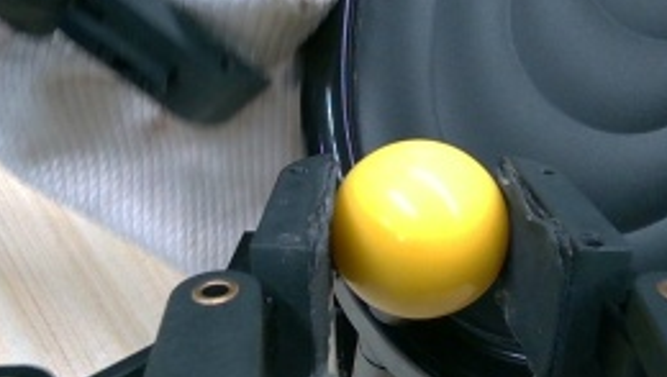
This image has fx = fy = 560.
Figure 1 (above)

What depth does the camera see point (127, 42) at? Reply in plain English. 11.7 cm from the camera.
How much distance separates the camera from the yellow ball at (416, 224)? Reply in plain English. Roughly 8.8 cm from the viewpoint.
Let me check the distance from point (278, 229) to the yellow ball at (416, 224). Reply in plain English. Around 2.3 cm, point to point.
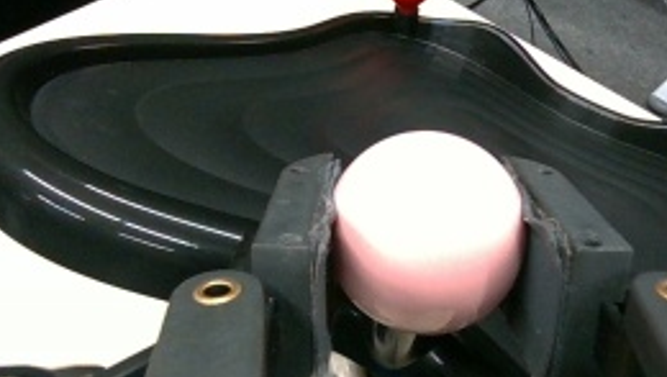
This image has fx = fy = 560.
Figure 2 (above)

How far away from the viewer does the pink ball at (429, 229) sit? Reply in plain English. Estimated at 8.2 cm.
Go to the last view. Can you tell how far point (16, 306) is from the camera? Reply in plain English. Somewhere near 35.0 cm.
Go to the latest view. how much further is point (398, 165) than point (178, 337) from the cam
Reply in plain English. Looks like 2.7 cm.
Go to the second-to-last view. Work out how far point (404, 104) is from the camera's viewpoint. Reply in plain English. 14.2 cm.
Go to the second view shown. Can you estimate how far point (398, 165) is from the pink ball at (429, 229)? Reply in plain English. The distance is about 1.3 cm.
